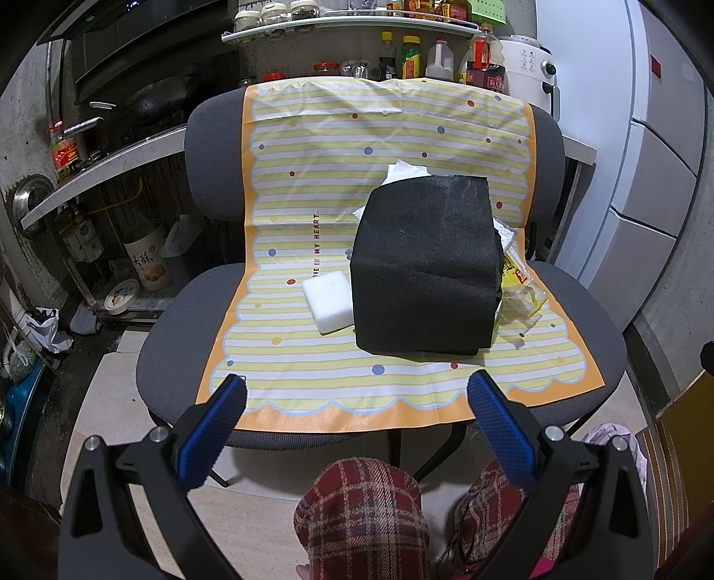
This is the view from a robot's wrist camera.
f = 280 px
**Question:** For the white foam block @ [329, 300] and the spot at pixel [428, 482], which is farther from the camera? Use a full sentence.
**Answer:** Comparing the white foam block @ [329, 300] with the spot at pixel [428, 482], the object at greater depth is the spot at pixel [428, 482].

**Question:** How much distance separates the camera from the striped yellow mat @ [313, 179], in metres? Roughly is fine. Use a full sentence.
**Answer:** The striped yellow mat @ [313, 179] sits 0.45 metres from the camera.

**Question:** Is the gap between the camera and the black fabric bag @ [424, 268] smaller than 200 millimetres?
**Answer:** No

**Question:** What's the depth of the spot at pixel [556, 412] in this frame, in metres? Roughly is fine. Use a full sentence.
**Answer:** The camera sees the spot at pixel [556, 412] at a depth of 0.27 metres.

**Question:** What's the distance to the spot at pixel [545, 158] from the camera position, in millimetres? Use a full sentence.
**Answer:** The distance between the lens and the spot at pixel [545, 158] is 424 millimetres.

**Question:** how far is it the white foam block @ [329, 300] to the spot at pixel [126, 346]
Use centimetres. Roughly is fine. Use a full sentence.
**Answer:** Measured in 3D, the distance from the white foam block @ [329, 300] to the spot at pixel [126, 346] is 114 centimetres.

